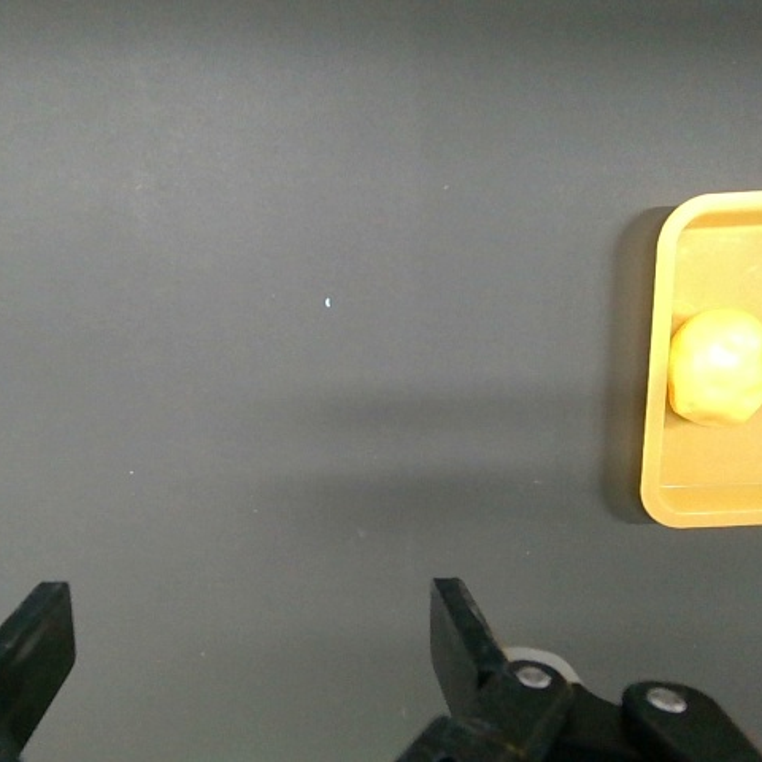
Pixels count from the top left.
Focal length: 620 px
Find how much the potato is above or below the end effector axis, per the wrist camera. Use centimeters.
5.1 cm up.

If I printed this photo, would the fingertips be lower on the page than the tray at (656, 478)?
Yes.

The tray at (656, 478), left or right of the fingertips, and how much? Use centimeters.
30.3 cm right.

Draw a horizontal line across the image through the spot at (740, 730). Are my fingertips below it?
No.

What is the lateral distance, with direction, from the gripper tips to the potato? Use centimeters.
32.3 cm right.

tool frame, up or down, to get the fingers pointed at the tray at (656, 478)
Down.

